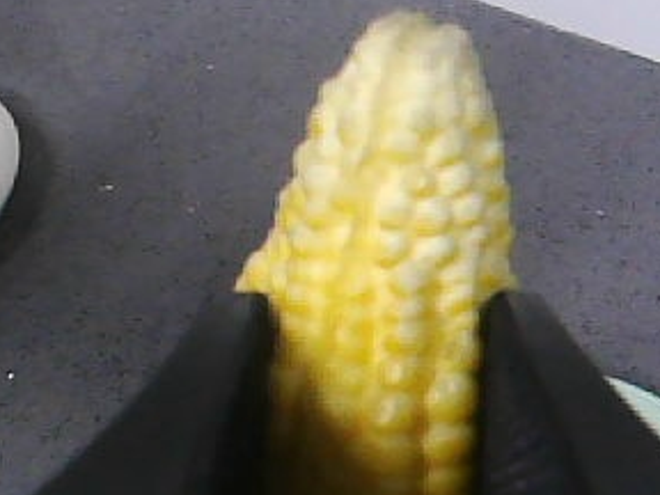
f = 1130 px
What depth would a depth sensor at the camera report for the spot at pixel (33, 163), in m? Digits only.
0.713
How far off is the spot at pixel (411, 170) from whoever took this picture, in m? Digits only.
0.110
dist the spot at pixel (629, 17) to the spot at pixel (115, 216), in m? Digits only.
0.352
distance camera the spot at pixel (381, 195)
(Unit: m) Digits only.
0.109
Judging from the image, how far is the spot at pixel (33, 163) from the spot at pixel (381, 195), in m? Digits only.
0.634
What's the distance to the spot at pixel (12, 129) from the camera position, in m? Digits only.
0.709
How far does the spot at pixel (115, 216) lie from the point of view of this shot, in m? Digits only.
0.679
